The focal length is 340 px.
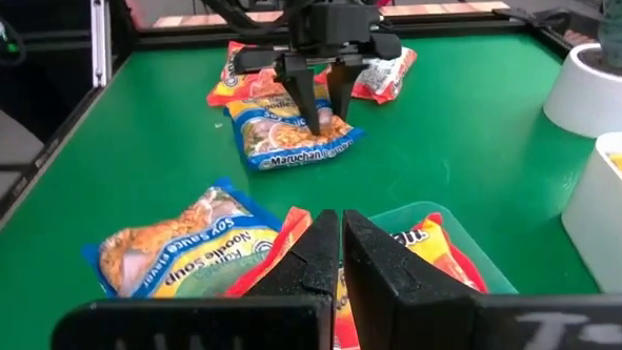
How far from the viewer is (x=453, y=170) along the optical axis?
36.5 centimetres

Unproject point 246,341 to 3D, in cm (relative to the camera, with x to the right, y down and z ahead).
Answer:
(-0.7, 1.8, 3.6)

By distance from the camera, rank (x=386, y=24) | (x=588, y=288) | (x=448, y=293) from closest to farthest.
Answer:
(x=448, y=293) → (x=588, y=288) → (x=386, y=24)

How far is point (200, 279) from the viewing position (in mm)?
238

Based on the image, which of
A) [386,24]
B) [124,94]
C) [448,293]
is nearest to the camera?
[448,293]

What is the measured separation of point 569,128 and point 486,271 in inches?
11.84

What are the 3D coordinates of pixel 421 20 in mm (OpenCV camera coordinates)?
(219, -306, 661)

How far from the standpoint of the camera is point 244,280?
0.706 ft

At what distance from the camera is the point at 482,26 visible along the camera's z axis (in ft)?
2.068

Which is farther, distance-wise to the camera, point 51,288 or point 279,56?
point 279,56

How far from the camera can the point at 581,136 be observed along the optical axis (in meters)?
0.396

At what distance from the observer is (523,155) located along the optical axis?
377mm

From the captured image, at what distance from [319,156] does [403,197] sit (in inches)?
3.94

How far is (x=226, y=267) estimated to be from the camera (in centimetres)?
25.0

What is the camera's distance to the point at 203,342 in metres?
0.036

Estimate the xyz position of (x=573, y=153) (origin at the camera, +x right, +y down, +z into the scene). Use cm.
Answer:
(29.4, -2.4, 37.4)

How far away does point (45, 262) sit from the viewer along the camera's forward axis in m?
0.303

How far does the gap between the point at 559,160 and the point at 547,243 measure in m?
0.127

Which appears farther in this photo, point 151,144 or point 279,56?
point 151,144

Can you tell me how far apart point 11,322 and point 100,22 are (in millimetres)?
476

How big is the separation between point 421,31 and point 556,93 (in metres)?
0.296

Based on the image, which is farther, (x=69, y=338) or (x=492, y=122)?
(x=492, y=122)

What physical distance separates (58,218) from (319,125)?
0.285 meters
